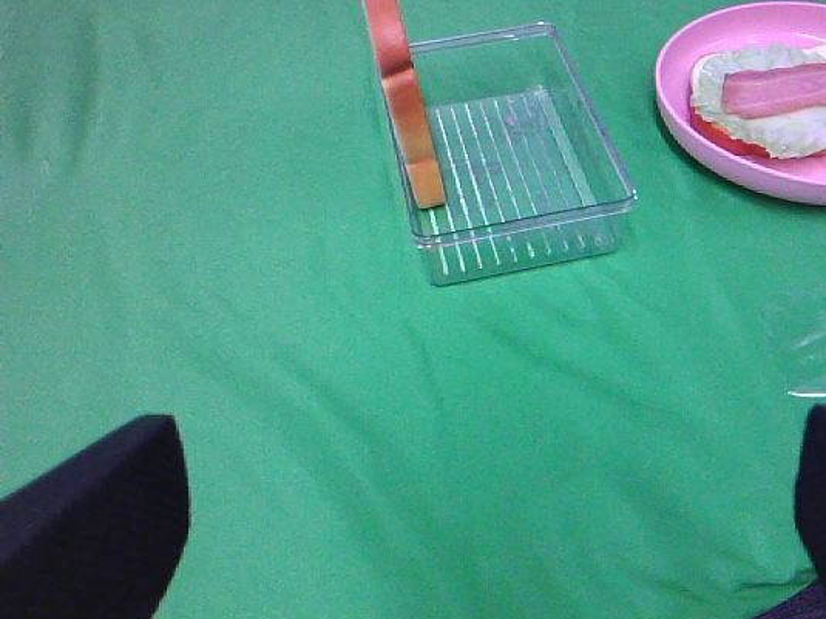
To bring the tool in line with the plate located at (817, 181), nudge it right.
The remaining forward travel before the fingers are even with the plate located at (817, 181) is 35.0 cm.
